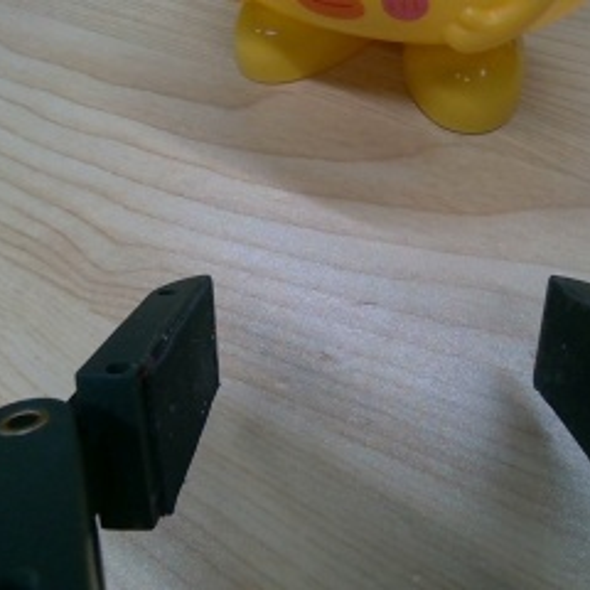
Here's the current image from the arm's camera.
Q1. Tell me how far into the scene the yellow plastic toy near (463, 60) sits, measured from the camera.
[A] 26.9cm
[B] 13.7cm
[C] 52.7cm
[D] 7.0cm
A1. B

